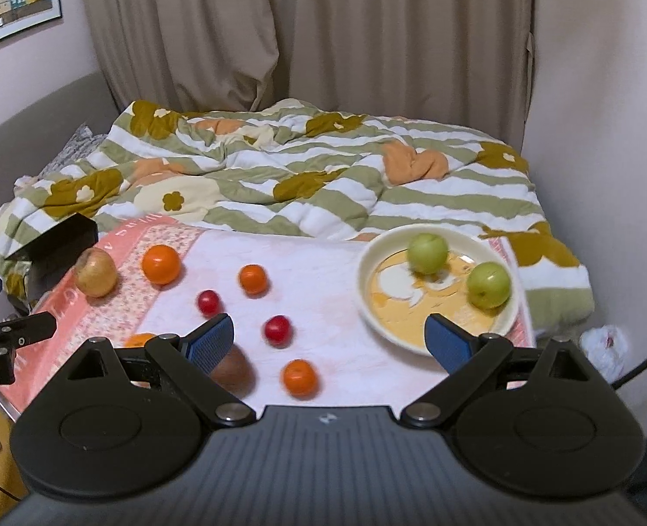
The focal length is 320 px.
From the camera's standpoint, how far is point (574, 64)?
0.647 m

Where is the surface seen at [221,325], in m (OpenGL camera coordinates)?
(-0.039, -0.024, -0.119)

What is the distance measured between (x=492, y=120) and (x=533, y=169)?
0.356m

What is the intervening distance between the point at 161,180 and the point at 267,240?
2.145 ft

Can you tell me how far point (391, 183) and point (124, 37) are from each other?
5.089 feet

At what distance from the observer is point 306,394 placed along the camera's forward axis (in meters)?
0.306

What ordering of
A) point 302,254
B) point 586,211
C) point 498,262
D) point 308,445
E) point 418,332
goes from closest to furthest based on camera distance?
1. point 308,445
2. point 418,332
3. point 498,262
4. point 302,254
5. point 586,211

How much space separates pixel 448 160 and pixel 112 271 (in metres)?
0.943

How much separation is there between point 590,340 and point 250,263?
77.2 centimetres

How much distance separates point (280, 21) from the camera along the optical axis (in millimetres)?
1099

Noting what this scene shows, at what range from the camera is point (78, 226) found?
74.6 centimetres

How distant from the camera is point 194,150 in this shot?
1.043m

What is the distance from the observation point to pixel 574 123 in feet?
2.388

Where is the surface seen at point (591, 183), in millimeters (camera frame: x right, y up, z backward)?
(775, 213, -682)

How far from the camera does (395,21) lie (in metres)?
1.044

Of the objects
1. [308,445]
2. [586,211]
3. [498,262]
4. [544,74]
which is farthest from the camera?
[544,74]

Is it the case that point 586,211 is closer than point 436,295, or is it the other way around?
point 436,295

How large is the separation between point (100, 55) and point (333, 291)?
1.847 m

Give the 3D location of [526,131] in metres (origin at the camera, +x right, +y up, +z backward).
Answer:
(0.864, 0.543, -1.101)

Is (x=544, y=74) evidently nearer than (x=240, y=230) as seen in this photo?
No

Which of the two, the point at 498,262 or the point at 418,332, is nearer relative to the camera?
the point at 418,332

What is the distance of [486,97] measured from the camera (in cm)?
120.4

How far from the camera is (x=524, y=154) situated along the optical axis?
114.8cm
